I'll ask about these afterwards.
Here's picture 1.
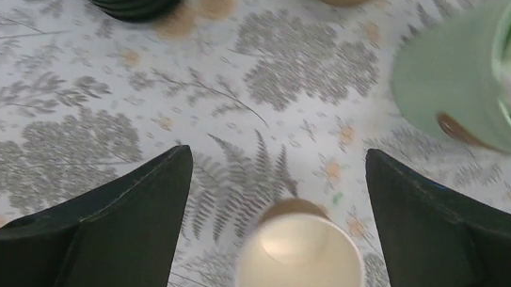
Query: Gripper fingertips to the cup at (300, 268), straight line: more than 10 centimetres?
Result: Yep.
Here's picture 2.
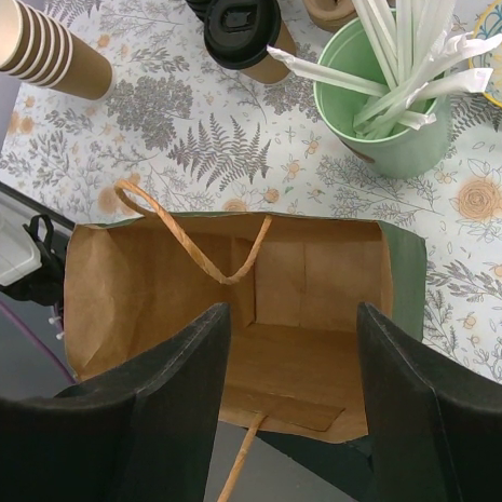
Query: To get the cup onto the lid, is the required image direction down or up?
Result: Up.
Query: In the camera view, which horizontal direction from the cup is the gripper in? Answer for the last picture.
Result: Left.
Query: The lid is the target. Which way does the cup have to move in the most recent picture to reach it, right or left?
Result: Left.
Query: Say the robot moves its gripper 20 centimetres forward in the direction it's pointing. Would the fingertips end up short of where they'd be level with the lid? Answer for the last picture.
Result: Yep.
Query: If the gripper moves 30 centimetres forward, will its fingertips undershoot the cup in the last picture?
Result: Nope.
